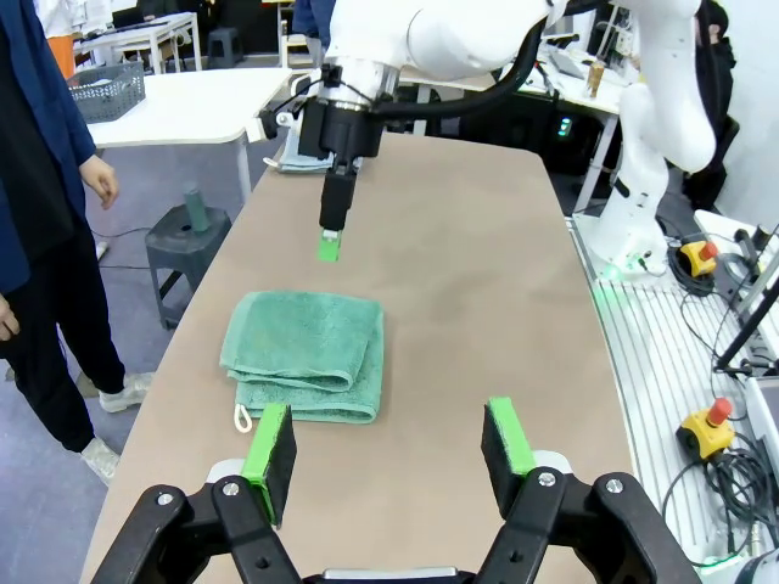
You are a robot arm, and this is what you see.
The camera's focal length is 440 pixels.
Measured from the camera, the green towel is 49.8 centimeters away.
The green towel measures 19.6 centimeters across.
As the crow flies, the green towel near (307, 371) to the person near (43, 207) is 64.1 centimeters.
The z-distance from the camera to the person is 65.0 centimeters.
